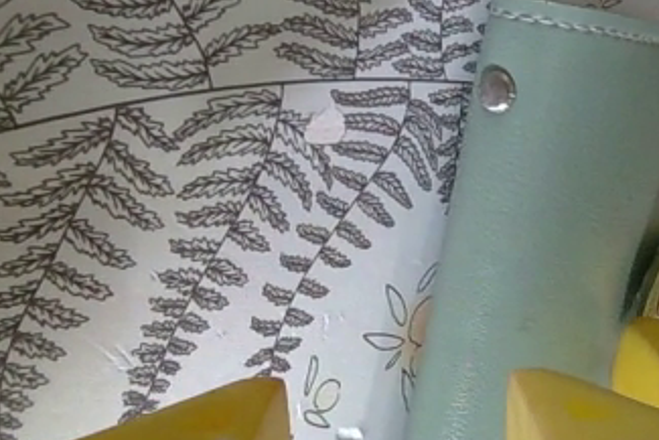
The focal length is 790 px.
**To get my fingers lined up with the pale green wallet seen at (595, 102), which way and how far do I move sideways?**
right by 33 millimeters

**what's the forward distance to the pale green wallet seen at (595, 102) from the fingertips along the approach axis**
49 millimeters

